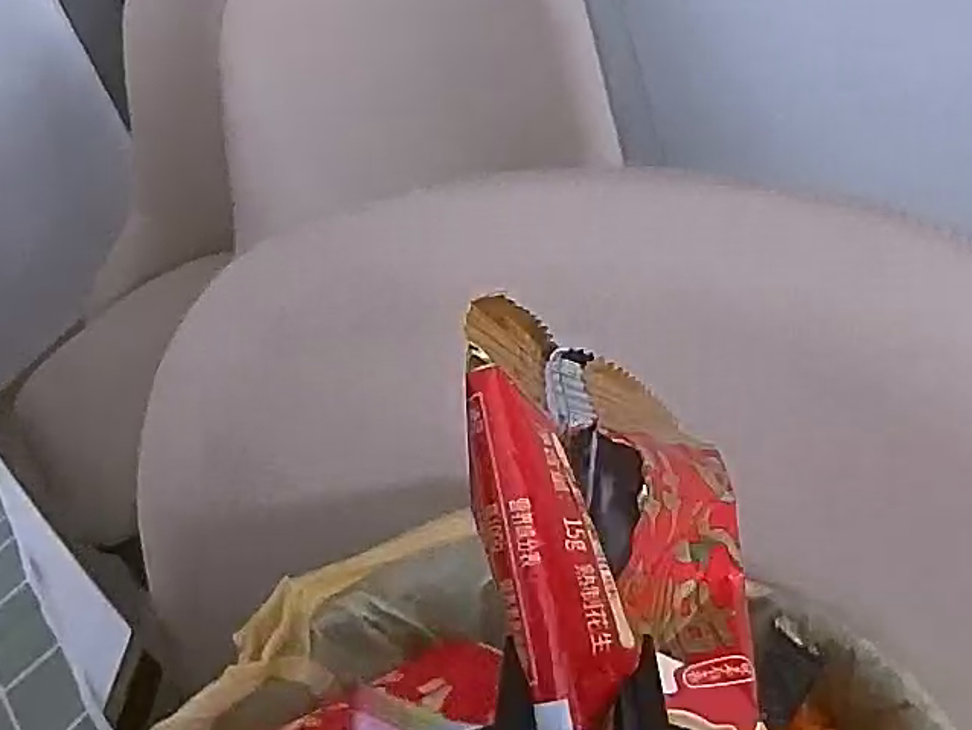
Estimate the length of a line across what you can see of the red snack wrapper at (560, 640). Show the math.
Real span ≈ 1.3 cm
Opposite edges: (518, 649), (629, 627)
Span in the image = √((629 − 518)² + (649 − 627)²) = 113 px
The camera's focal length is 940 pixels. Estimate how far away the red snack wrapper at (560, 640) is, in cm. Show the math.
Distance from the camera = focal length × real span ÷ span in the image = 940 × 1.3 ÷ 113 = 10.8 cm
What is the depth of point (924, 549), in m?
0.204
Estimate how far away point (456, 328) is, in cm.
25.6
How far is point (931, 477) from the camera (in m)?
0.199
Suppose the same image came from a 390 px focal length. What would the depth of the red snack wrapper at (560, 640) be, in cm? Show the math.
Distance from the camera = focal length × real span ÷ span in the image = 390 × 1.3 ÷ 113 = 4.5 cm
